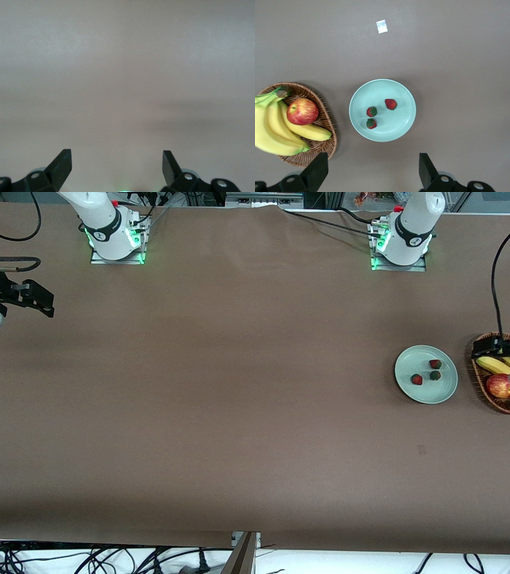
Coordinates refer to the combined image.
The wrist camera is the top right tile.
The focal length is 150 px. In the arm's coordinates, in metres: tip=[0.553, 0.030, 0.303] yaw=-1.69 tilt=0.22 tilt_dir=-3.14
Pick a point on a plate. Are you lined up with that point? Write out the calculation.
Plate: at (374, 93)
Going straight down, the gripper lands at: (377, 88)
Gap right in the picture ≈ -0.008 m
Gap up in the picture ≈ -0.016 m
Picture right, in the arm's axes = (cos(yaw), sin(yaw)) = (cos(-1.69), sin(-1.69)) = (-0.119, -0.993)
Picture up, in the arm's axes = (-sin(yaw), cos(yaw)) = (0.993, -0.119)
Move = gap right × picture right + gap up × picture up = -0.008 × (-0.119, -0.993) + (-0.016) × (0.993, -0.119) = (-0.015, 0.010) m
Goal = tip + move = (0.553, 0.030) + (-0.015, 0.010) = (0.538, 0.040) m
Distance to move = √((-0.015)² + 0.010²) = 0.018 m
Lined up (within 0.02 m)? 0.018 < 0.02, so yes
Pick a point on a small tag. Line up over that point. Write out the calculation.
Small tag: at (382, 26)
Going straight down, the gripper lands at: (377, 88)
Gap right in the picture ≈ 0.019 m
Gap up in the picture ≈ 0.165 m
Picture right, in the arm's axes = (cos(yaw), sin(yaw)) = (cos(-1.69), sin(-1.69)) = (-0.119, -0.993)
Picture up, in the arm's axes = (-sin(yaw), cos(yaw)) = (0.993, -0.119)
Move = gap right × picture right + gap up × picture up = 0.019 × (-0.119, -0.993) + 0.165 × (0.993, -0.119) = (0.162, -0.039) m
Goal = tip + move = (0.553, 0.030) + (0.162, -0.039) = (0.715, -0.009) m
Distance to move = √(0.162² + (-0.039)²) = 0.167 m
Lined up before moving (within 0.02 m)? 0.167 ≥ 0.02, so no
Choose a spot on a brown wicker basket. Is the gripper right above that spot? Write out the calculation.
Brown wicker basket: at (315, 96)
Going straight down, the gripper lands at: (377, 88)
Gap right in the picture ≈ -0.171 m
Gap up in the picture ≈ -0.010 m
Picture right, in the arm's axes = (cos(yaw), sin(yaw)) = (cos(-1.69), sin(-1.69)) = (-0.119, -0.993)
Picture up, in the arm's axes = (-sin(yaw), cos(yaw)) = (0.993, -0.119)
Move = gap right × picture right + gap up × picture up = -0.171 × (-0.119, -0.993) + (-0.010) × (0.993, -0.119) = (0.010, 0.171) m
Goal = tip + move = (0.553, 0.030) + (0.010, 0.171) = (0.563, 0.201) m
Distance to move = √(0.010² + 0.171²) = 0.171 m
Lined up (within 0.02 m)? 0.171 ≥ 0.02, so no
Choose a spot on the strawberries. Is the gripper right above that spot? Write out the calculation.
Strawberries: at (371, 123)
Going straight down, the gripper lands at: (377, 88)
Gap right in the picture ≈ -0.021 m
Gap up in the picture ≈ -0.102 m
Picture right, in the arm's axes = (cos(yaw), sin(yaw)) = (cos(-1.69), sin(-1.69)) = (-0.119, -0.993)
Picture up, in the arm's axes = (-sin(yaw), cos(yaw)) = (0.993, -0.119)
Move = gap right × picture right + gap up × picture up = -0.021 × (-0.119, -0.993) + (-0.102) × (0.993, -0.119) = (-0.099, 0.033) m
Goal = tip + move = (0.553, 0.030) + (-0.099, 0.033) = (0.454, 0.063) m
Distance to move = √((-0.099)² + 0.033²) = 0.104 m
Lined up (within 0.02 m)? 0.104 ≥ 0.02, so no
